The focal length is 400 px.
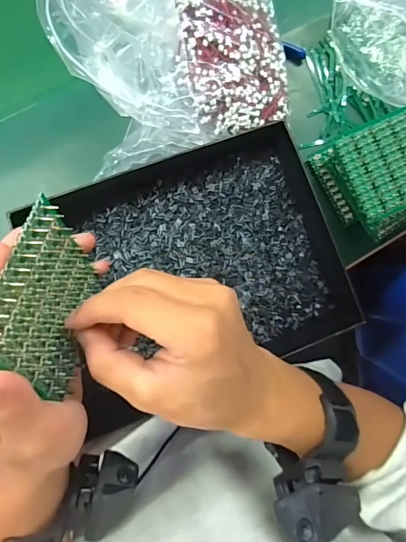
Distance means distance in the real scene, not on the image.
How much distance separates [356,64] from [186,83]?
0.639 ft

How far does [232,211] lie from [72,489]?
0.800ft

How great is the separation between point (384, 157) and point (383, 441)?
0.747 feet

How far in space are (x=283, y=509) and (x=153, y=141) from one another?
0.277m

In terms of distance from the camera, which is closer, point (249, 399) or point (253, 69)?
point (249, 399)

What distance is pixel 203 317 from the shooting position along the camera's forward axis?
7.88 inches

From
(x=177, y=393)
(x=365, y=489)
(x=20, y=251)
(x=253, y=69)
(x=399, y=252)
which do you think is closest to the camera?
(x=20, y=251)

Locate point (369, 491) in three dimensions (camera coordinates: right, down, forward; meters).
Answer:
(0.121, 0.157, 0.302)

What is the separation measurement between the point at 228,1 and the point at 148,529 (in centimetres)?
43.0

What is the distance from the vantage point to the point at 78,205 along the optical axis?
0.357 meters

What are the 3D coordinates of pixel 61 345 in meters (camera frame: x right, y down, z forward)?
(-0.078, 0.040, 0.236)

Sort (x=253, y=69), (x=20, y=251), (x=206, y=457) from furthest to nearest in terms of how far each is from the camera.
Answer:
(x=206, y=457) → (x=253, y=69) → (x=20, y=251)

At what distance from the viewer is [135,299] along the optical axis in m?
0.206

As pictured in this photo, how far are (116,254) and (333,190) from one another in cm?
22.0

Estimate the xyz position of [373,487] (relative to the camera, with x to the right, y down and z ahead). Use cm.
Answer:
(12.4, 15.4, 30.1)

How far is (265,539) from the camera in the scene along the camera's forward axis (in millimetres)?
276

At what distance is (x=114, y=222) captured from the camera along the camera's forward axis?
360 millimetres

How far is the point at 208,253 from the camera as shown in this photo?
36.4 cm

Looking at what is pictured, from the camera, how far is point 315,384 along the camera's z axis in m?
0.283

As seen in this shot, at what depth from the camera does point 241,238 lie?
36.5 centimetres

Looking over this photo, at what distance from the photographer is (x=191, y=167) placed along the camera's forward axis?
14.05 inches

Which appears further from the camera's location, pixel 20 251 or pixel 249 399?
pixel 249 399

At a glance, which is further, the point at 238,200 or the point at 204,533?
the point at 238,200
